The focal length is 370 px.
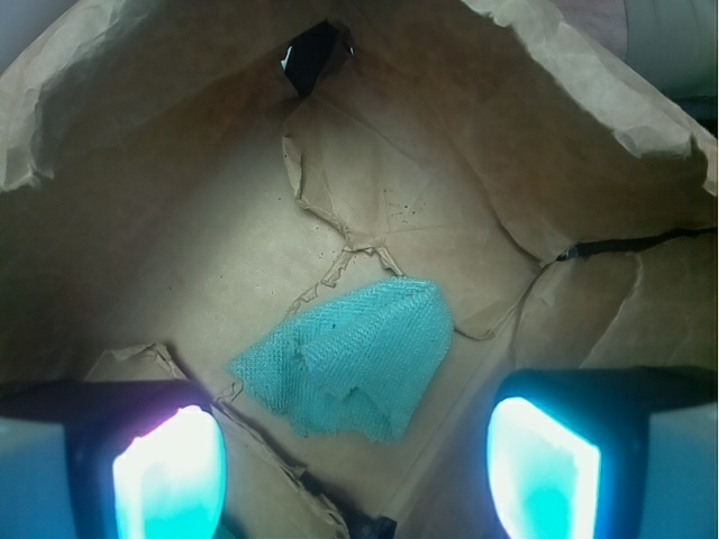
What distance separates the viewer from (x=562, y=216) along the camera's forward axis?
0.516 feet

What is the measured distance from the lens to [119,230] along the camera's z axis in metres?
0.158

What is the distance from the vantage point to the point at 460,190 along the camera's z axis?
0.616 feet

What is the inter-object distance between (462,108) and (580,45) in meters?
0.069

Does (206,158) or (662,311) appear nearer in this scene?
(662,311)

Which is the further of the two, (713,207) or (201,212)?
(201,212)

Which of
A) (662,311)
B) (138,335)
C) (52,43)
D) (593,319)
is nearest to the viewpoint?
(52,43)

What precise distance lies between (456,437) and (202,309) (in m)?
0.137

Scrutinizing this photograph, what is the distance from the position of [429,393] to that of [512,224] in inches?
3.62

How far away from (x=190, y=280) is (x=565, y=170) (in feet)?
0.551

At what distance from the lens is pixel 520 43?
0.078 metres

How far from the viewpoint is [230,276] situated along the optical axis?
7.15 inches

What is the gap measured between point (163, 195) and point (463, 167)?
144 millimetres

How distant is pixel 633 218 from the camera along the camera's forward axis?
124 mm

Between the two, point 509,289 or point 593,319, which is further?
point 509,289

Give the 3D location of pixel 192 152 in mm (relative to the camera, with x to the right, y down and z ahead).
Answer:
(-68, -56, 168)

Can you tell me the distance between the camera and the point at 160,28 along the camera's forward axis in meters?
0.093

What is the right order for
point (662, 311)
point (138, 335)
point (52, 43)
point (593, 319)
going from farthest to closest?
1. point (138, 335)
2. point (593, 319)
3. point (662, 311)
4. point (52, 43)

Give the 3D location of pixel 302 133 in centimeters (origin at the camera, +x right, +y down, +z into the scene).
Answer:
(-1.9, -6.9, 18.0)

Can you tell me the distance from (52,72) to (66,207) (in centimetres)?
6.8

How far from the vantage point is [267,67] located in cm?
17.2

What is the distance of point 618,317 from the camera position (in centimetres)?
12.6

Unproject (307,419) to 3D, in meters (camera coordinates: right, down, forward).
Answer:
(-0.016, 0.066, 0.168)
